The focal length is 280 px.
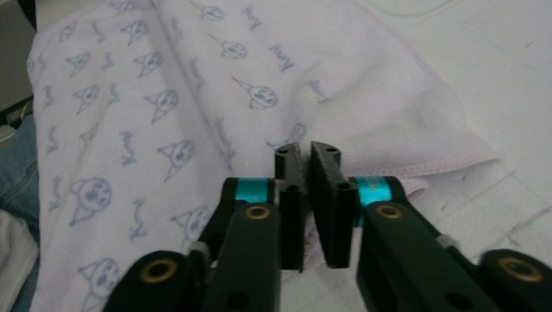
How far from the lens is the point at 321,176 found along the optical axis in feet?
0.305

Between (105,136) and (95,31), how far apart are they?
143 millimetres

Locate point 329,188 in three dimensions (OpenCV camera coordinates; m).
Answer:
(0.016, 0.010, 0.083)

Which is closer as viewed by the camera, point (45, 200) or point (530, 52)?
point (530, 52)

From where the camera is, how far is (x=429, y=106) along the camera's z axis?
6.00 inches

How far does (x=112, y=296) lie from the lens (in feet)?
0.163

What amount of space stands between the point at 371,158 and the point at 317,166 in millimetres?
42

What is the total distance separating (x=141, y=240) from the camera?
15.8 cm

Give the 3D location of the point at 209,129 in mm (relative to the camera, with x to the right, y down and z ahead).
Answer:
(-43, -17, 185)

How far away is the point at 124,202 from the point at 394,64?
18.7 centimetres

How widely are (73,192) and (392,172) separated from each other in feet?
0.646

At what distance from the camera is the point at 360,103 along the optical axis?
16.2 cm

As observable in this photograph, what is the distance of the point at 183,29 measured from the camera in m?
0.223

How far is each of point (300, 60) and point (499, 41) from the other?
123 millimetres

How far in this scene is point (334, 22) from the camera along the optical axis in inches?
8.16

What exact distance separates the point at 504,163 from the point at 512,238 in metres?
0.038

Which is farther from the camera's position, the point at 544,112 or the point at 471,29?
the point at 471,29

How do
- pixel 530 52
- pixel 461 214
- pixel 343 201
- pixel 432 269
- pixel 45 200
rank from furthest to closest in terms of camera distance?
pixel 45 200 → pixel 530 52 → pixel 461 214 → pixel 343 201 → pixel 432 269

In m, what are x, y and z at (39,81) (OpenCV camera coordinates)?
(-0.219, -0.069, 0.259)

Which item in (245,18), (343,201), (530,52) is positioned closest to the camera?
(343,201)

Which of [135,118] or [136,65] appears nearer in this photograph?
[135,118]

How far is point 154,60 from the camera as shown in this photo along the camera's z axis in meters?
0.237

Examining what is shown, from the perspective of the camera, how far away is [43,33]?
0.968 feet
